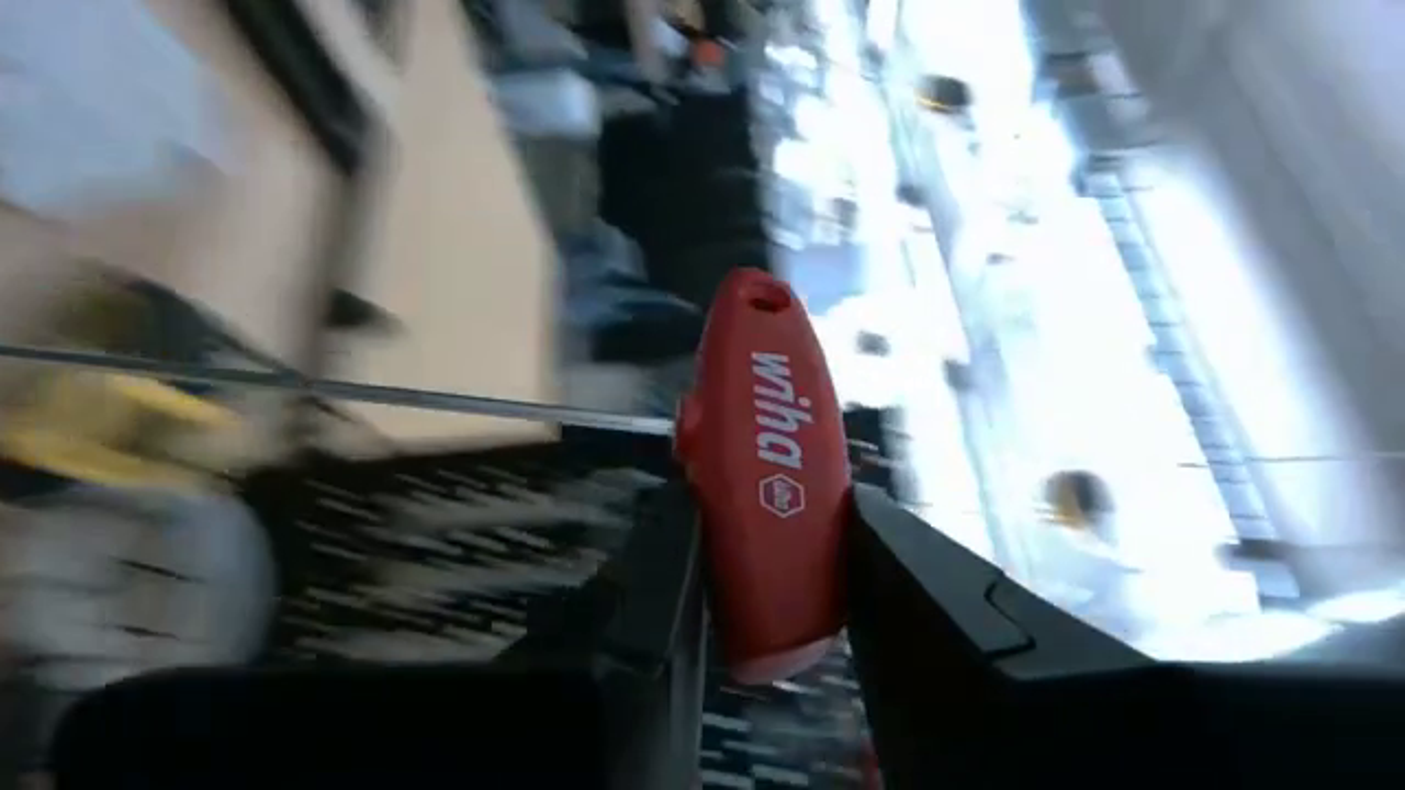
Question: Turning the photo upside down by spinning it 180 degrees, on which side would the slim metal shaft appear, right or left?
Answer: right

Question: If the picture were gradually cropped from its left side, which of the red-handled key at (758, 429) or the slim metal shaft would survive longer?
Answer: the red-handled key

Question: Which of the slim metal shaft or the red-handled key at (758, 429) could a straight wire from the camera reach using the shorter length?
Answer: the red-handled key

Question: Consider two claims. First: the slim metal shaft is farther from the lens than the red-handled key at (758, 429). Second: the red-handled key at (758, 429) is farther from the lens than the slim metal shaft. Which one is correct, the second claim or the first claim?
Answer: the first claim

